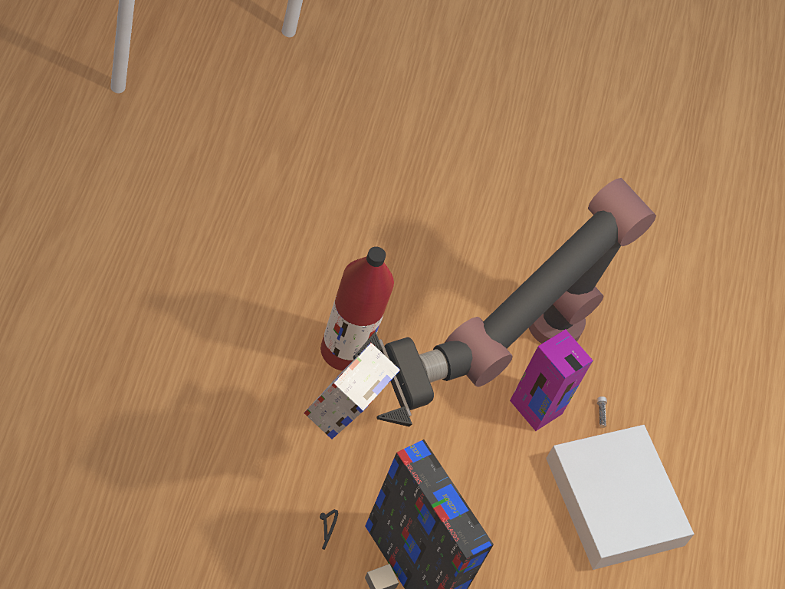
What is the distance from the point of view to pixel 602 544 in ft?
9.697

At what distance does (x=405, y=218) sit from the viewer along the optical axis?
3310 mm

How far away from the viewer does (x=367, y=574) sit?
9.431 feet

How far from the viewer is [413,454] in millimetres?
2723

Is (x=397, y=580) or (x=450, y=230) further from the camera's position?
(x=450, y=230)

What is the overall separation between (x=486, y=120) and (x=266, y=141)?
1.491 ft

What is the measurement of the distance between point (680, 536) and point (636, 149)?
882 mm

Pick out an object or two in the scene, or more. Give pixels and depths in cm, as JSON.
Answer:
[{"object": "block", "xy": [382, 578], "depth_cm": 287.1}]

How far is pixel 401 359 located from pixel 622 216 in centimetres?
45.6

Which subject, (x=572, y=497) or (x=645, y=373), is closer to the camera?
(x=572, y=497)

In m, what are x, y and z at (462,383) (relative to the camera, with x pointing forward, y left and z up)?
(3.135, -0.126, -0.160)

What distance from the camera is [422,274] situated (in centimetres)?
324.8

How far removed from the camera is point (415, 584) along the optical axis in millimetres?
2846

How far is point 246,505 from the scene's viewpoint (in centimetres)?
292.1

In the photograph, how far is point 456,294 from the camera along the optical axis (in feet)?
10.624

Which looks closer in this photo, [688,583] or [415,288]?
[688,583]

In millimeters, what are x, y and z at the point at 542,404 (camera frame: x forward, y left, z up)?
(3050, -263, -193)

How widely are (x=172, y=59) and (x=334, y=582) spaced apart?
44.36 inches
